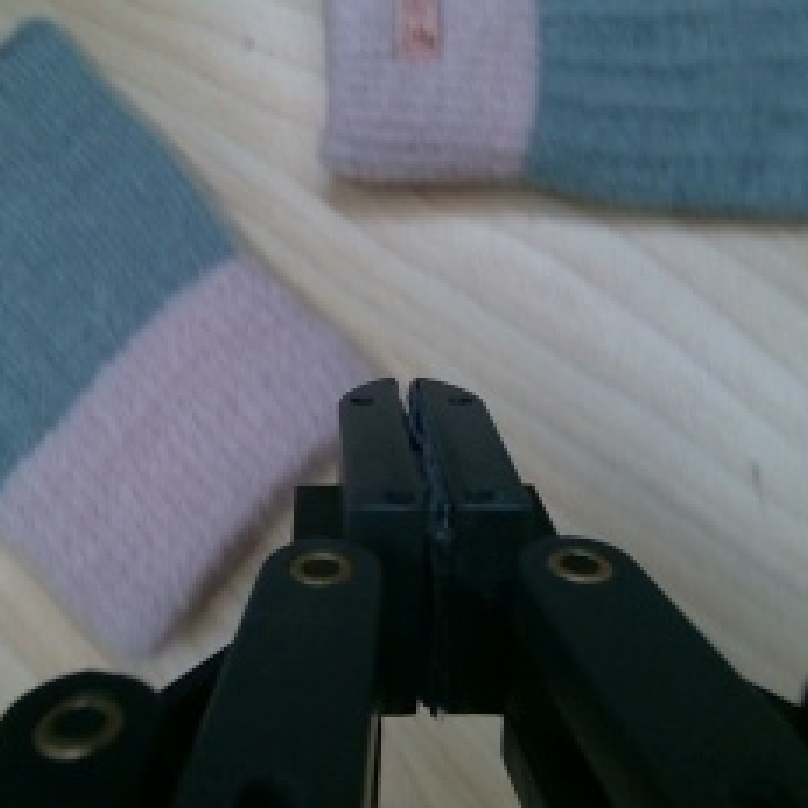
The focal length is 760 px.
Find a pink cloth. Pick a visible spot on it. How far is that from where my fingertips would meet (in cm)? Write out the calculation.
Where the fingertips would meet: at (401, 432), depth ~ 11.2 cm
Pink cloth: at (138, 494), depth ~ 16.2 cm
Forward = object depth - fingertip depth = 16.2 - 11.2 = 5.0 cm
Right of the fingertips ~ -5.2 cm
Down from the fingertips ~ 1.6 cm
Distance = sqrt(forward**2 + right**2 + down**2) = sqrt(5.0**2 + (-5.2)**2 + 1.6**2) = 7.4 cm
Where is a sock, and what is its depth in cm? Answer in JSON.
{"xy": [92, 372], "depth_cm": 17.4}
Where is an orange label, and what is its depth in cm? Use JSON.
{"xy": [410, 8], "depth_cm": 18.9}
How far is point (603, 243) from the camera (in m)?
0.18
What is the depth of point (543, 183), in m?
0.18
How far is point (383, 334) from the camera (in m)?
0.18
